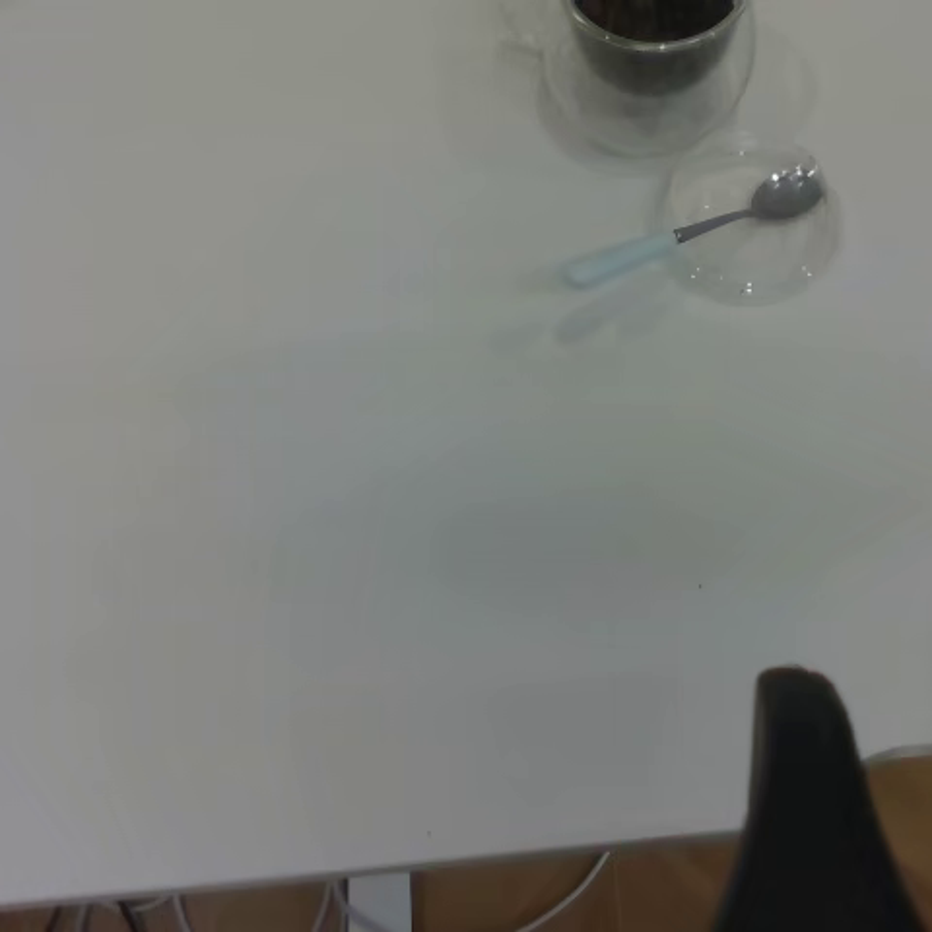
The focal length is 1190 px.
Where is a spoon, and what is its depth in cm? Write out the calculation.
Pixel: (791, 193)
Opposite edges: (575, 286), (819, 180)
Size in pixels = sqrt((819 - 575)**2 + (286 - 180)**2) = 266 px
Physical size ~ 12.9 cm
Distance = focal length * physical size / size in pixels = 1190 * 12.9 / 266 = 57.7 cm
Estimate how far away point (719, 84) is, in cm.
57.7
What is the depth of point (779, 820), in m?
0.10
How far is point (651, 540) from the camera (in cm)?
50.0
